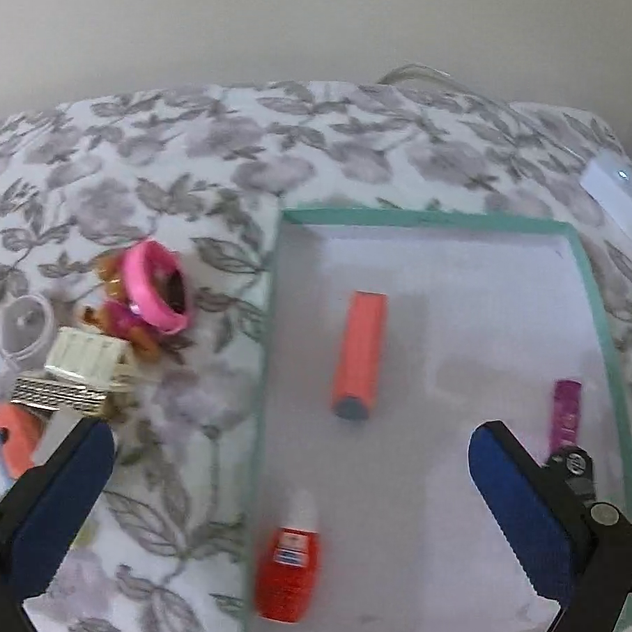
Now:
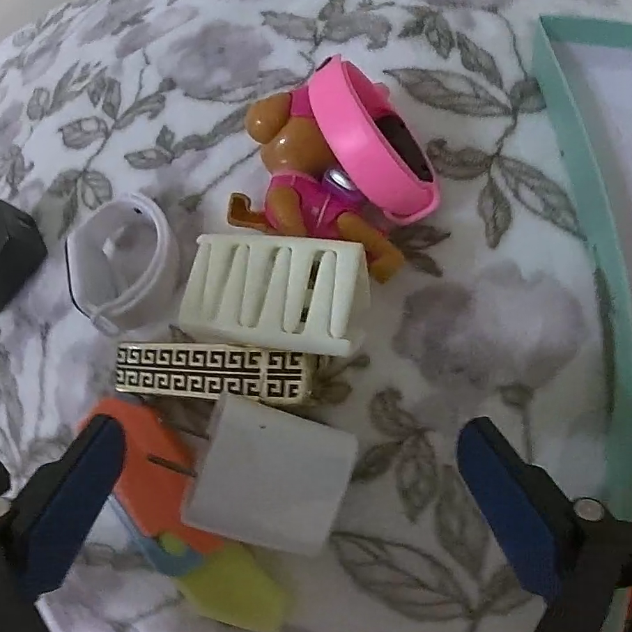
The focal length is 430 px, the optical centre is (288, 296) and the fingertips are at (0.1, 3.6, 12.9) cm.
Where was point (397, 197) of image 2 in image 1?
[158, 321]
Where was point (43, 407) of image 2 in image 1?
out of view
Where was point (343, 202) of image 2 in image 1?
[135, 319]
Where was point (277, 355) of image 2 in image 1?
[90, 391]
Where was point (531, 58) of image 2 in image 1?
[276, 237]
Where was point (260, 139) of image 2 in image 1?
[104, 278]
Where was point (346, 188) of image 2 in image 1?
[136, 313]
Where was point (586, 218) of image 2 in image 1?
[269, 342]
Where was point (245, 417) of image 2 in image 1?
[64, 421]
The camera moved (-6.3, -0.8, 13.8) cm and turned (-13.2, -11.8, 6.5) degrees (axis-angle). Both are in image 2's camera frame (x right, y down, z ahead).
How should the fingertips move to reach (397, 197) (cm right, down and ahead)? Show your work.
Same point in image 1: (158, 321)
Lens distortion: too large to triangulate
Depth ≈ 13.2 cm
Right of the camera ≈ 3.5 cm
Down from the camera ≈ -3.2 cm
From the fingertips = (right, down, depth) - fingertips = (3.5, -3.2, 13.2) - (0.1, 3.6, 12.9) = (3.4, -6.8, 0.3) cm
Would closing now pinch that exact spot? no
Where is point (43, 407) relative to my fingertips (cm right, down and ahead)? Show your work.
Same point in image 1: out of view, so can't triangulate
Depth ≈ 18.0 cm
Right of the camera ≈ -11.9 cm
Down from the camera ≈ 5.4 cm
From the fingertips = (right, down, depth) - fingertips = (-11.9, 5.4, 18.0) - (0.1, 3.6, 12.9) = (-12.0, 1.8, 5.1) cm
Would closing now pinch that exact spot? no
